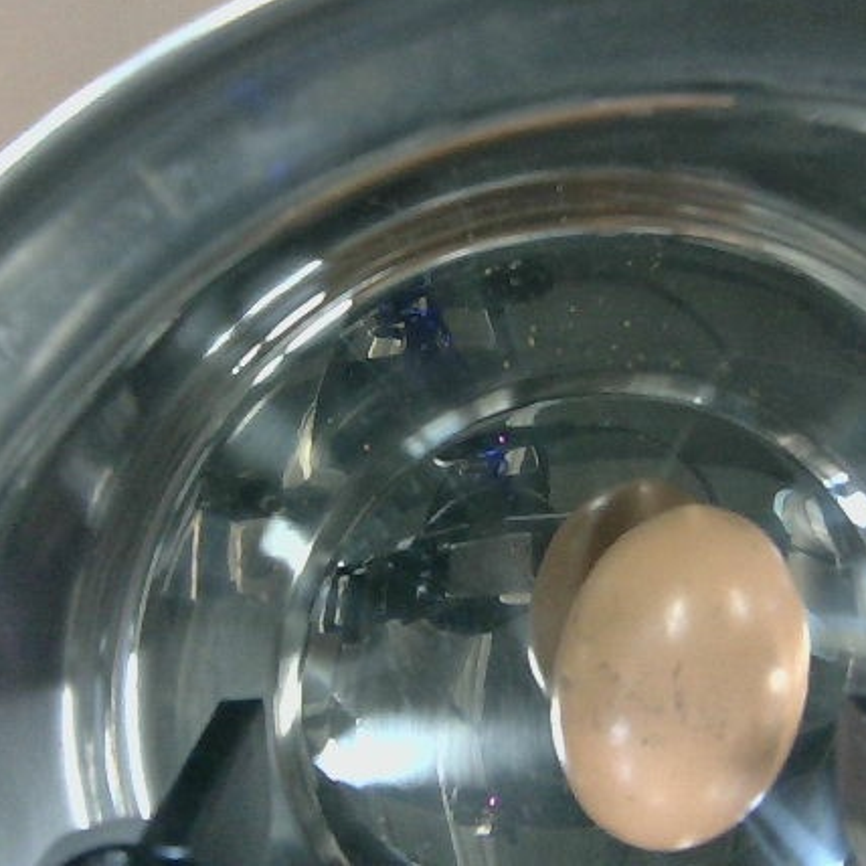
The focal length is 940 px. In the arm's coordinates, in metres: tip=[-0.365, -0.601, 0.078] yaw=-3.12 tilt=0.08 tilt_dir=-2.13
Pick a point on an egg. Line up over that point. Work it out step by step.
Egg: pixel (682, 662)
Going straight down, the gripper lands at: (547, 719)
Error right in the image ≈ 0.020 m
Error up in the image ≈ 0.015 m
Image right, in the arm's axes = (cos(yaw), sin(yaw)) = (cos(-3.12), sin(-3.12)) = (-1.000, -0.022)
Image up, in the arm's axes = (-sin(yaw), cos(yaw)) = (0.022, -1.000)
Move = error right · image right + error up · image up = 0.020 · (-1.000, -0.022) + 0.015 · (0.022, -1.000) = (-0.020, -0.015) m
New position = tip + move = (-0.365, -0.601) + (-0.020, -0.015) = (-0.385, -0.616) m
Length of the move = √((-0.020)² + (-0.015)²) = 0.025 m
Lined up to begin with (within 0.02 m)? 0.025 ≥ 0.02, so no
